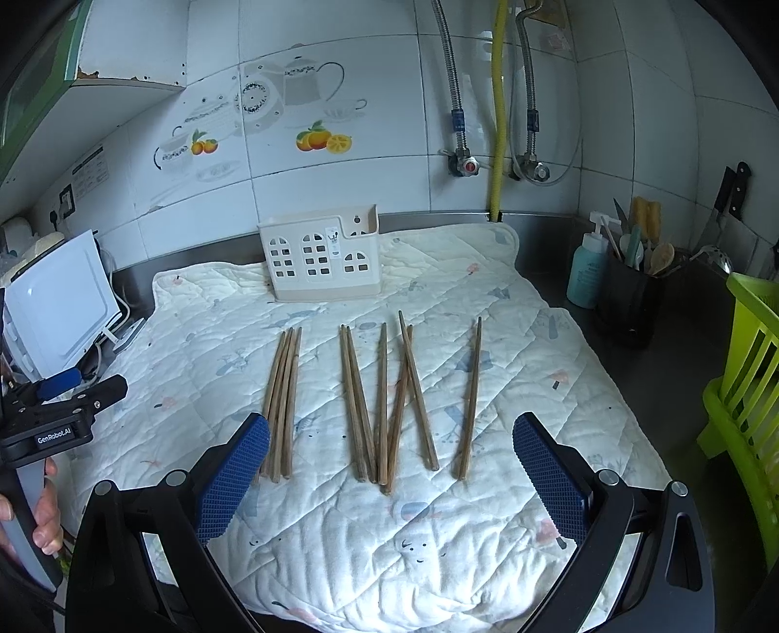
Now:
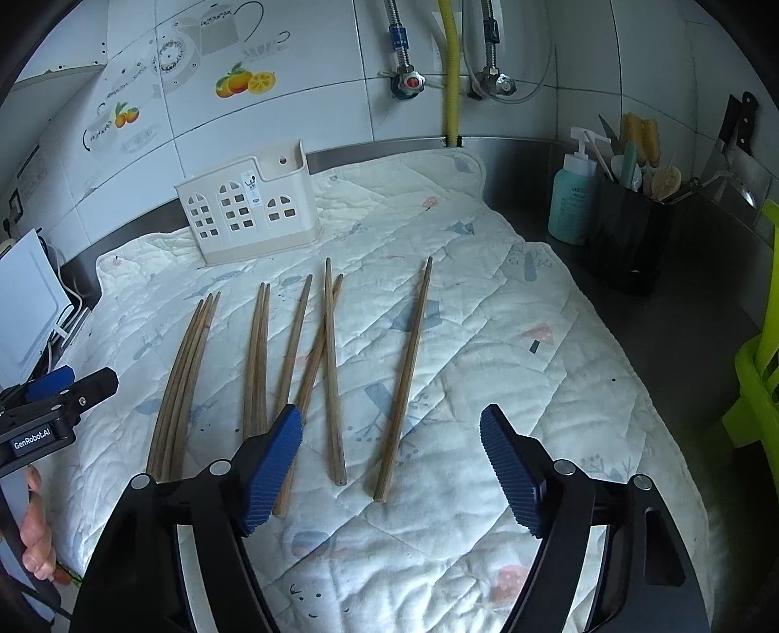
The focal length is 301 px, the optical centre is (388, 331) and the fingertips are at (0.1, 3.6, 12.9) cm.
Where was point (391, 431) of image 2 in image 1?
[466, 436]
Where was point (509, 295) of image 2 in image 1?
[538, 349]
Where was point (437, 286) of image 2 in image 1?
[486, 340]
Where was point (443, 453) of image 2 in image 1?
[501, 449]
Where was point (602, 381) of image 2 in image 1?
[602, 409]
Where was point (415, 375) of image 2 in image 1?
[477, 401]
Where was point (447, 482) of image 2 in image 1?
[505, 467]
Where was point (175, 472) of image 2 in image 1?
[286, 469]
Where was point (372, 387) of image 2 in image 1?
[449, 408]
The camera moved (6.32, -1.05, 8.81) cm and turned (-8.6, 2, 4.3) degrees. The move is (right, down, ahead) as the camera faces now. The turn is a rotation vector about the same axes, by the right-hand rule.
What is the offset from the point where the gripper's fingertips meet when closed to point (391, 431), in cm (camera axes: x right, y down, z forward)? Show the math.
Same point in image 1: (466, 436)
Lens distortion: too large to triangulate
Depth ≈ 17.1 cm
Right of the camera ≈ 0.2 cm
Down from the camera ≈ 5.9 cm
From the fingertips = (right, down, depth) − fingertips = (0.2, 5.9, 17.1) − (0.1, 3.6, 12.9) = (0.1, 2.3, 4.2) cm
Would the fingertips close on that exact spot? no
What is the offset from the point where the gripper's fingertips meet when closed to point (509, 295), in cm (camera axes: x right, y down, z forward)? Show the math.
Same point in image 1: (538, 349)
Lens distortion: too large to triangulate
Depth ≈ 25.4 cm
Right of the camera ≈ 10.9 cm
Down from the camera ≈ -3.2 cm
From the fingertips = (right, down, depth) − fingertips = (10.9, -3.2, 25.4) − (0.1, 3.6, 12.9) = (10.8, -6.8, 12.5) cm
Would the fingertips close on that exact spot? no
